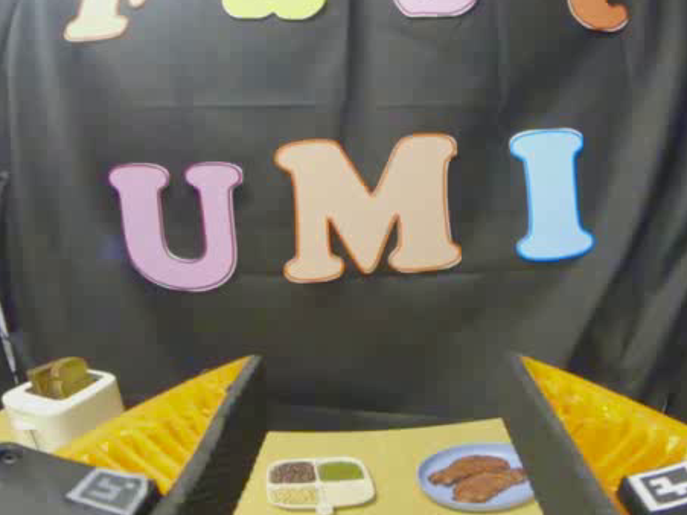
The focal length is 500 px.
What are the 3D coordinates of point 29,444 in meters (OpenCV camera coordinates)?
(-0.468, 0.344, 0.585)

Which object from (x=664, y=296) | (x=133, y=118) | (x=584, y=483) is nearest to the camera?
(x=584, y=483)

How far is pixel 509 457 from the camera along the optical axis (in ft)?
2.310

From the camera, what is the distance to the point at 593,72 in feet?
2.944

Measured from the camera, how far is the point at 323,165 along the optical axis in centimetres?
94.4

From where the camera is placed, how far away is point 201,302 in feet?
3.286

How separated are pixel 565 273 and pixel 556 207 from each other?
5.90 inches

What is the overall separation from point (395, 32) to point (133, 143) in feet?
2.041

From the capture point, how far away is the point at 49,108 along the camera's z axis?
0.993 metres

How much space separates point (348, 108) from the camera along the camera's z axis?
0.941 meters

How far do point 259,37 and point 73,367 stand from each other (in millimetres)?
821

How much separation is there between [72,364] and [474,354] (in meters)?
0.733

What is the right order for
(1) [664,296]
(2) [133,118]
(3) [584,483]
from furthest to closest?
(2) [133,118], (1) [664,296], (3) [584,483]

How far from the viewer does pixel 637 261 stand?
88.2cm

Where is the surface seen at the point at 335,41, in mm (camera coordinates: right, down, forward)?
(-24, -501, 935)

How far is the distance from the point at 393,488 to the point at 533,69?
93.5cm

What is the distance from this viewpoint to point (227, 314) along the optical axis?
39.34 inches

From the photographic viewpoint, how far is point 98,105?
988 mm

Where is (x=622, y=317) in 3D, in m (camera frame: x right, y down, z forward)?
(0.543, 0.160, 0.884)

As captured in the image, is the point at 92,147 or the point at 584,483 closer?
the point at 584,483

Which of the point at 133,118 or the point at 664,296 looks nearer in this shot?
the point at 664,296

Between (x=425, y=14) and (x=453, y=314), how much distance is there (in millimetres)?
717
